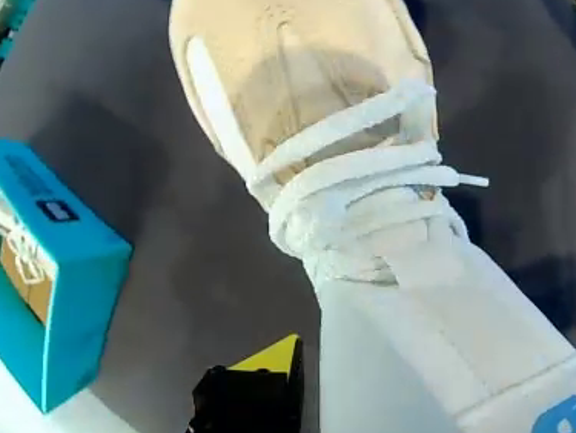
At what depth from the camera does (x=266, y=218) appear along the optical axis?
15.04 inches

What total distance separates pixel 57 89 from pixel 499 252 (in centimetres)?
73.6

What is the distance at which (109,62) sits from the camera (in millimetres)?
419

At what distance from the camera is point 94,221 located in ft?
1.33

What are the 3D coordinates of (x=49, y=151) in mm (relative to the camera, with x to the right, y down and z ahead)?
(-428, -113, 456)

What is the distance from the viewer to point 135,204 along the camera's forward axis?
41.3 cm

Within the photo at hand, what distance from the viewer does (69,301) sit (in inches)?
12.52

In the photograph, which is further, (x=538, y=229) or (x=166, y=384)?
(x=166, y=384)

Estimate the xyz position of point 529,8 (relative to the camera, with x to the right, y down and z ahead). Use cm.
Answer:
(32.1, -29.1, 28.3)

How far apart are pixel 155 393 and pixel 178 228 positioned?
0.28 metres

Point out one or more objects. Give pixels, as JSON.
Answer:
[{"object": "shoe", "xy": [341, 146]}]

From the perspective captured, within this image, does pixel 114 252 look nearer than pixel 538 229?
No

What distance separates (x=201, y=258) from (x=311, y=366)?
18.9 cm

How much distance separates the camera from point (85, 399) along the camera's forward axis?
1552 millimetres

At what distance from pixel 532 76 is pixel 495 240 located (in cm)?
21.8

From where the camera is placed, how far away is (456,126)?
1.055ft

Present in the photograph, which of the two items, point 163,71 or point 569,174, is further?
point 163,71

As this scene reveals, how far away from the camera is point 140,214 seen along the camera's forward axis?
16.23 inches
